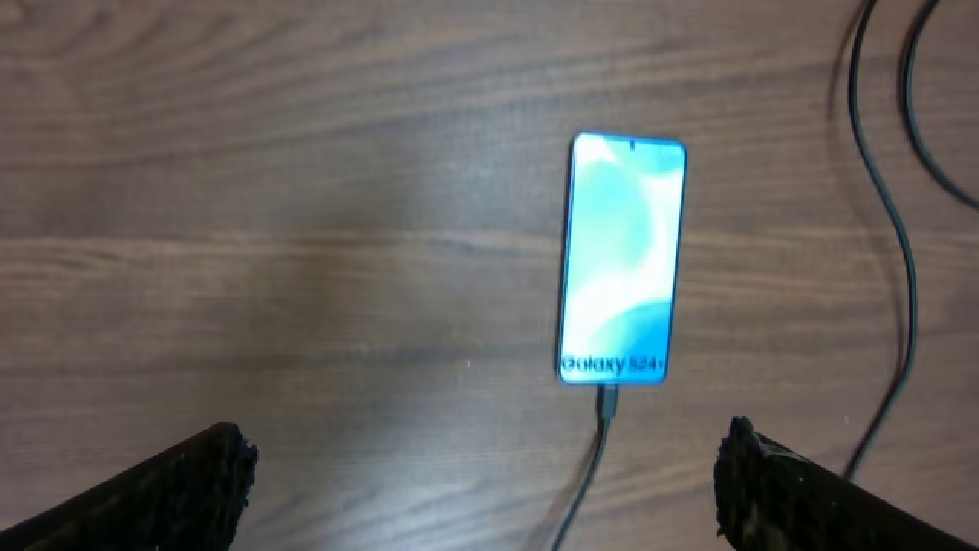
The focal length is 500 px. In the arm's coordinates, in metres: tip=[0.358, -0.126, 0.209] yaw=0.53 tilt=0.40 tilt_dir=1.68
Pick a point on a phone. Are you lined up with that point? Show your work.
Phone: pixel (627, 167)
Spot straight below the gripper: (429, 299)
Offset right in the image ≈ 0.122 m
Offset up in the image ≈ 0.082 m
Image right, in the arm's axes = (cos(yaw), sin(yaw)) = (cos(0.53), sin(0.53)) = (0.863, 0.506)
Image up, in the arm's axes = (-sin(yaw), cos(yaw)) = (-0.506, 0.863)
Move = offset right × image right + offset up × image up = 0.122 × (0.863, 0.506) + 0.082 × (-0.506, 0.863) = (0.064, 0.132) m
New position = tip + move = (0.358, -0.126) + (0.064, 0.132) = (0.422, 0.006) m
Distance to move = √(0.064² + 0.132²) = 0.147 m
Lined up (within 0.02 m)? 0.147 ≥ 0.02, so no
